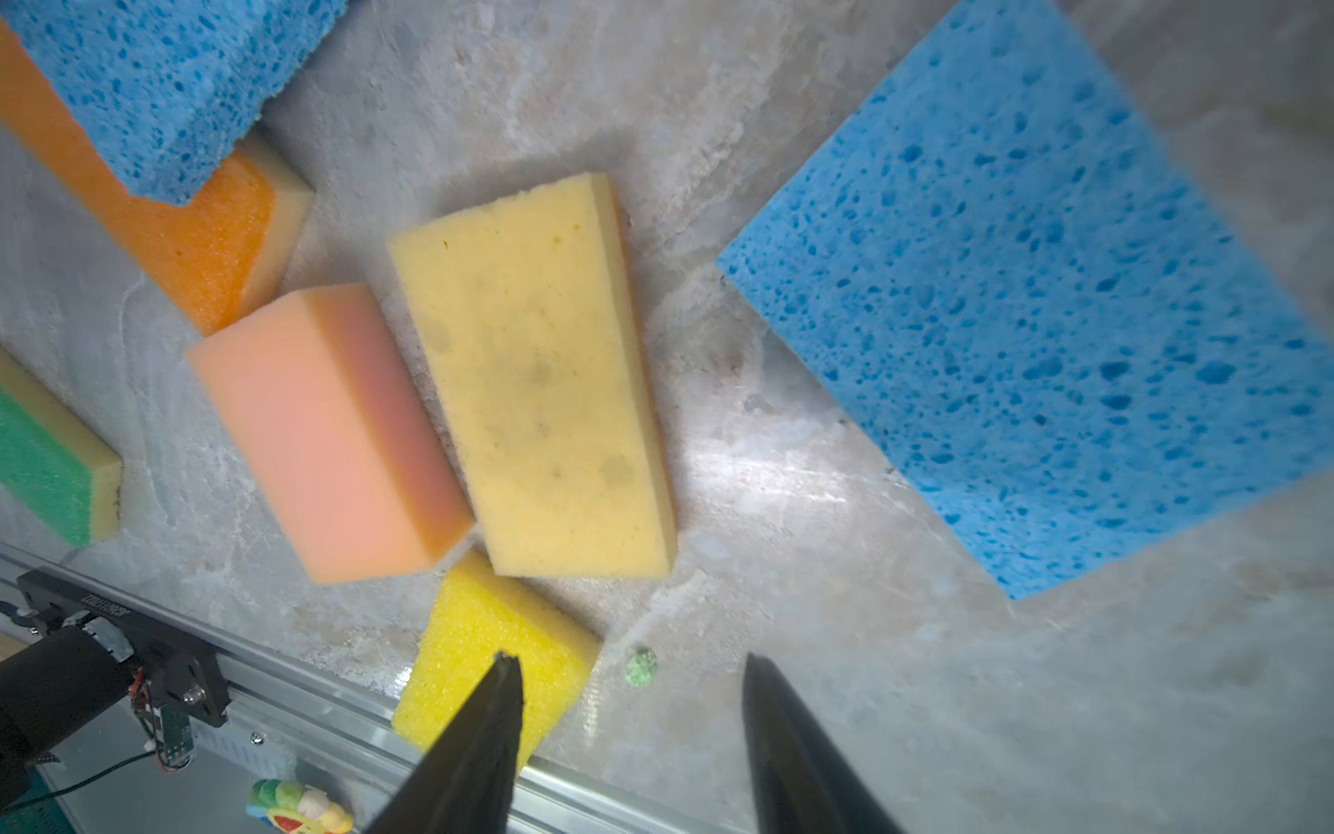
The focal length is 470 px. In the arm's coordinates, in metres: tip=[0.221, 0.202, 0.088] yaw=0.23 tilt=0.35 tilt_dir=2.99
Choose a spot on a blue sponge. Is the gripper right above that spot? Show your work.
Blue sponge: pixel (1021, 299)
Spot straight below the gripper: (696, 498)
Gap right in the image ≈ 0.073 m
Gap up in the image ≈ 0.067 m
Image right, in the arm's axes = (cos(yaw), sin(yaw)) = (cos(0.23), sin(0.23)) = (0.974, 0.228)
Image up, in the arm's axes = (-sin(yaw), cos(yaw)) = (-0.228, 0.974)
Move = gap right · image right + gap up · image up = 0.073 · (0.974, 0.228) + 0.067 · (-0.228, 0.974) = (0.056, 0.082) m
Target = tip + move = (0.221, 0.202) + (0.056, 0.082) = (0.277, 0.284) m
Distance to move = √(0.056² + 0.082²) = 0.099 m
Lined up (within 0.02 m)? 0.099 ≥ 0.02, so no
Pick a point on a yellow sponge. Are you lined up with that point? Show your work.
Yellow sponge: pixel (488, 615)
Spot straight below the gripper: (696, 498)
Gap right in the image ≈ -0.078 m
Gap up in the image ≈ -0.054 m
Image right, in the arm's axes = (cos(yaw), sin(yaw)) = (cos(0.23), sin(0.23)) = (0.974, 0.228)
Image up, in the arm's axes = (-sin(yaw), cos(yaw)) = (-0.228, 0.974)
Move = gap right · image right + gap up · image up = -0.078 · (0.974, 0.228) + (-0.054) · (-0.228, 0.974) = (-0.064, -0.070) m
Target = tip + move = (0.221, 0.202) + (-0.064, -0.070) = (0.157, 0.132) m
Distance to move = √((-0.064)² + (-0.070)²) = 0.095 m
Lined up (within 0.02 m)? 0.095 ≥ 0.02, so no
